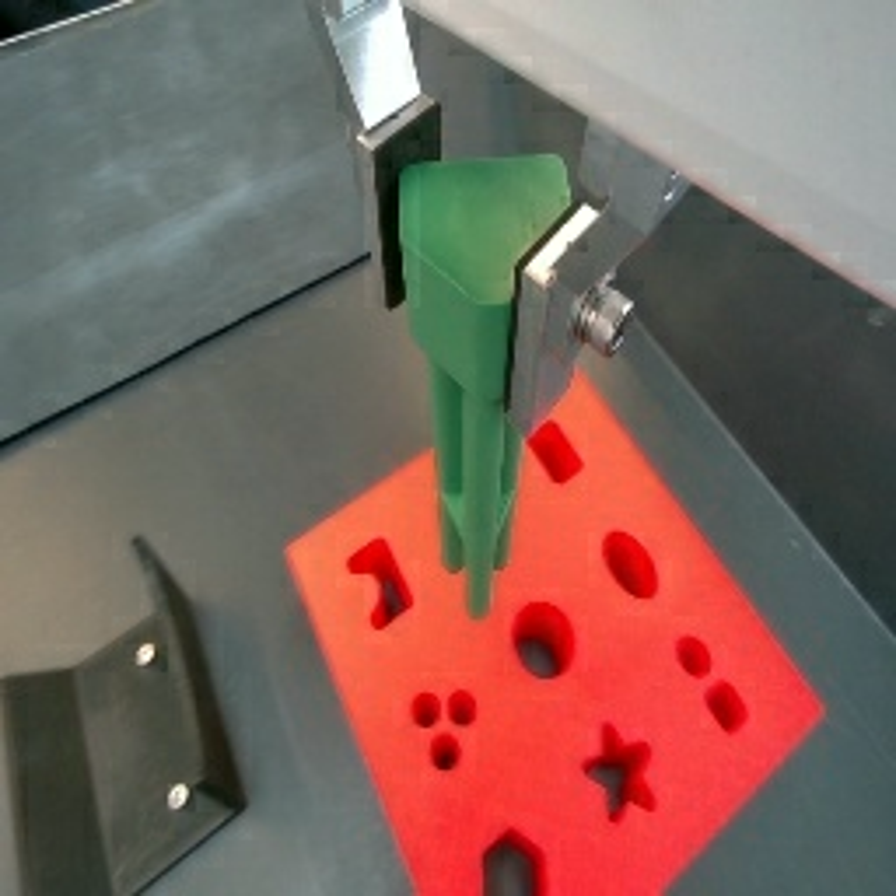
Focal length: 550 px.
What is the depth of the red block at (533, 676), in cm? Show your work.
Physical size ≈ 22.8 cm
Edges: (375, 787), (711, 552)
Size in pixels = √((711 − 375)² + (787 − 552)²) = 410 px
Distance from the camera = focal length × physical size ÷ size in pixels = 550 × 22.8 ÷ 410 = 30.6 cm
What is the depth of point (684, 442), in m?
0.436
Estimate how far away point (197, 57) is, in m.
0.462
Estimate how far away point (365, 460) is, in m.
0.431
